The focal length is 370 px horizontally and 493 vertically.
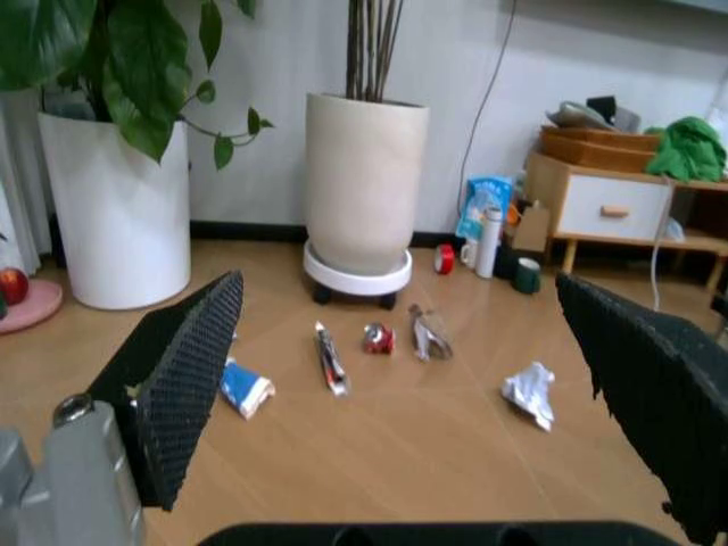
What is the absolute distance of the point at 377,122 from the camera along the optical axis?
1.029 metres

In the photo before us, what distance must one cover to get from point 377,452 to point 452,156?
1.207 m

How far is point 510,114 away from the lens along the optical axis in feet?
5.495

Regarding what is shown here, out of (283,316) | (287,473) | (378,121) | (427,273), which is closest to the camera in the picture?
(287,473)

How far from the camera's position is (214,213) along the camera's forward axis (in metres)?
1.559

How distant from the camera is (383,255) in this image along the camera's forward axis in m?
1.169

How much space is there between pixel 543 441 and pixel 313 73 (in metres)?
1.268

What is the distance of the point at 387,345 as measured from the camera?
103.4 centimetres

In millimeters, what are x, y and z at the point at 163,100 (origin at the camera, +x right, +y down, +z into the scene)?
(-477, -314, 876)

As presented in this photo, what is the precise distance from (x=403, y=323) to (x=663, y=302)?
1248mm

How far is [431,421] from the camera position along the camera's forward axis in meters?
0.856

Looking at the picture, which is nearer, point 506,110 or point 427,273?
point 427,273

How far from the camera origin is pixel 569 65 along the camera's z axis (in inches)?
65.47

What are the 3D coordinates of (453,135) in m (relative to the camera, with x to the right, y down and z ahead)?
(0.426, -0.468, 1.652)

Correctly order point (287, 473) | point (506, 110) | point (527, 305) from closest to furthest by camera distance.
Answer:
point (287, 473), point (527, 305), point (506, 110)

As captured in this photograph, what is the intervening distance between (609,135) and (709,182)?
1.736 feet

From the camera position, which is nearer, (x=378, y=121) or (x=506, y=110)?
(x=378, y=121)

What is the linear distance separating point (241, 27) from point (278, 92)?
0.712 ft

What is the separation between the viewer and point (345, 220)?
1122 millimetres

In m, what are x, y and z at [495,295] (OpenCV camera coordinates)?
(0.539, 0.065, 1.438)

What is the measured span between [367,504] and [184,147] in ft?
3.098

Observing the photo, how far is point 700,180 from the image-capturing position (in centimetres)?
155.8

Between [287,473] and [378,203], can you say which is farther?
[378,203]
